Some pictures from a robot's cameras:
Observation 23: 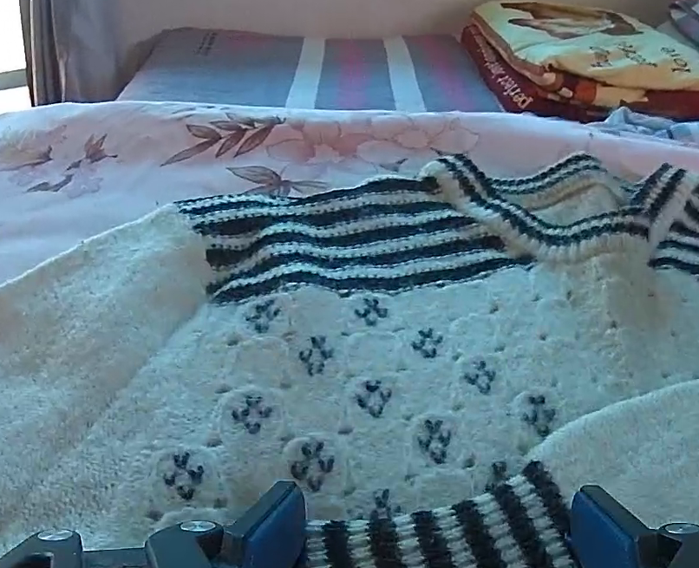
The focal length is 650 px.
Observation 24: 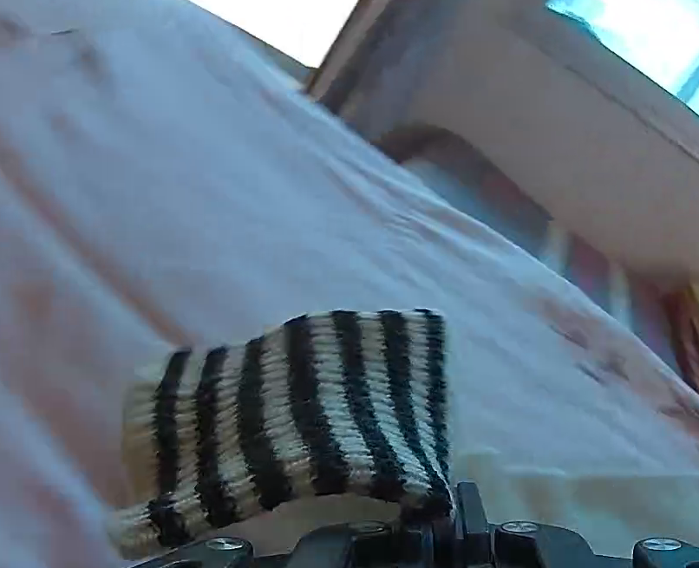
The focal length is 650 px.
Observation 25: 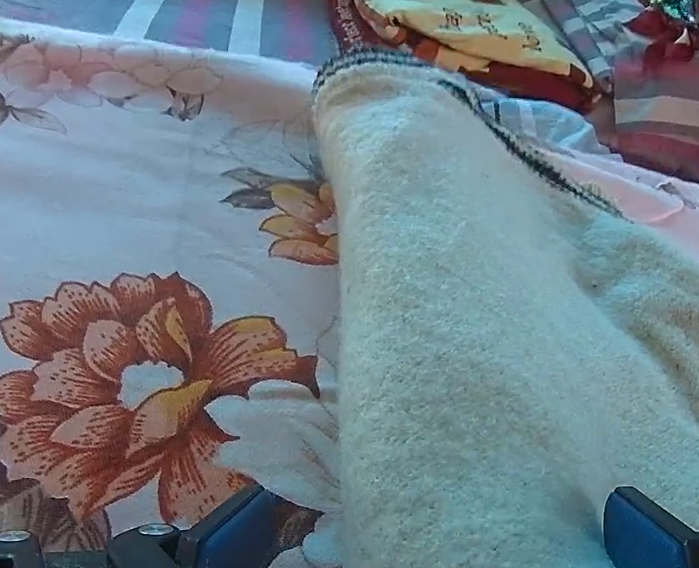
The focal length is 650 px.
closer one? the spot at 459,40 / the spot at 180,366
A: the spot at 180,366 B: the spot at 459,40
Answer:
A
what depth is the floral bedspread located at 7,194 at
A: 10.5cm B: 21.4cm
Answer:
B
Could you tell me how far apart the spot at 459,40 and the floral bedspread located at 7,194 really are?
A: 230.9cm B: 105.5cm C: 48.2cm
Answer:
B
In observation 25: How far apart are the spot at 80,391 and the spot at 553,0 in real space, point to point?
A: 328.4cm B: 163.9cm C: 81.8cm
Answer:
B
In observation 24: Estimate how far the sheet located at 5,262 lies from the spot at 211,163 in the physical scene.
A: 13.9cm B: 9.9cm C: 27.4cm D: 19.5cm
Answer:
A
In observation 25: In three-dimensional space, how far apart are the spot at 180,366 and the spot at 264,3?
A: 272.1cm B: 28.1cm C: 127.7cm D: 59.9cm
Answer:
C
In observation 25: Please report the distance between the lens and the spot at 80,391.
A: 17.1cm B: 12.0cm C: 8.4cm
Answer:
A
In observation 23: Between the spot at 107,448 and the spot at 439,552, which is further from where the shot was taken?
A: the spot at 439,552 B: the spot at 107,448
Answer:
B
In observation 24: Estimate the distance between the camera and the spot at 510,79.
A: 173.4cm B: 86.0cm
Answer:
A
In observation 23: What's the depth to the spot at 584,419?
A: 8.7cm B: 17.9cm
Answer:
B
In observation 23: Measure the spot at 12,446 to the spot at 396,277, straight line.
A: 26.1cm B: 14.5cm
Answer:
B
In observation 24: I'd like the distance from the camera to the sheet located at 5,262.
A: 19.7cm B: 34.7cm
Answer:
A
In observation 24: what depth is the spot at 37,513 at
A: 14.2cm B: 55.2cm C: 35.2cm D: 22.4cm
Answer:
A
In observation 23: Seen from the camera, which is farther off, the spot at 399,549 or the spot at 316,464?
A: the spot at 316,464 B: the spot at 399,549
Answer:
A
